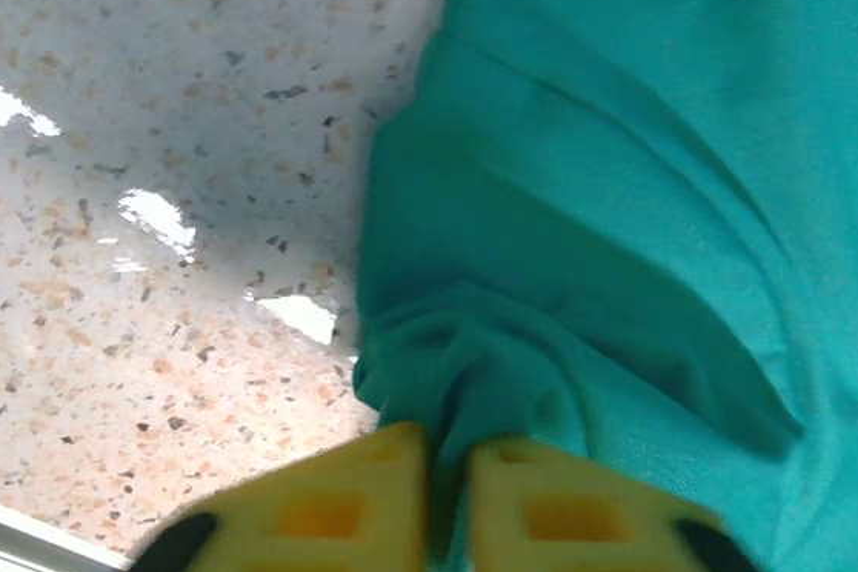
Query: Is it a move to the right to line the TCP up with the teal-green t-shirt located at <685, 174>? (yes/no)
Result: Yes
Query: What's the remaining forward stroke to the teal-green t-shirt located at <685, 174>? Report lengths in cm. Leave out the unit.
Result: 5
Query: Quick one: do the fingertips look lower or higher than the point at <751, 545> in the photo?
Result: Higher
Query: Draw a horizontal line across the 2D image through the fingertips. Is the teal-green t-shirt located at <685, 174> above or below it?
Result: Above
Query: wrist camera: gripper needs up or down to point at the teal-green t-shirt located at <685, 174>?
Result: up
